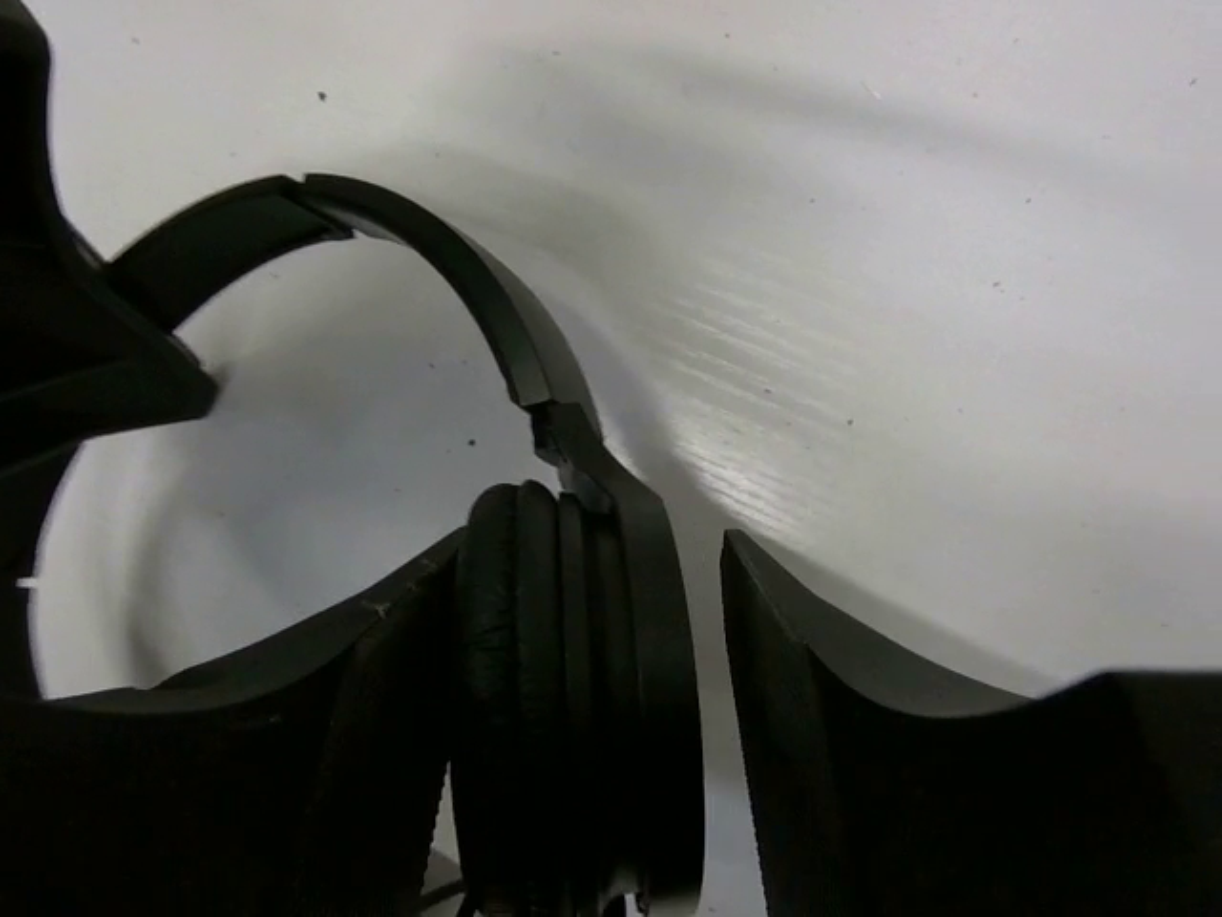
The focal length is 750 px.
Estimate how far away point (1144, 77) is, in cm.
15.6
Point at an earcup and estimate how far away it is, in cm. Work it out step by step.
Location: (506, 765)
Endpoints: (458, 700), (563, 699)
Apparent size = √((563 - 458)² + (700 - 699)²) = 105 px
Actual size ≈ 1.4 cm
Distance from the camera = focal length × actual size / apparent size = 750 × 1.4 / 105 = 10.0 cm
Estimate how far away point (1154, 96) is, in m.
0.15
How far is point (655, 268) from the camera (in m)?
0.18
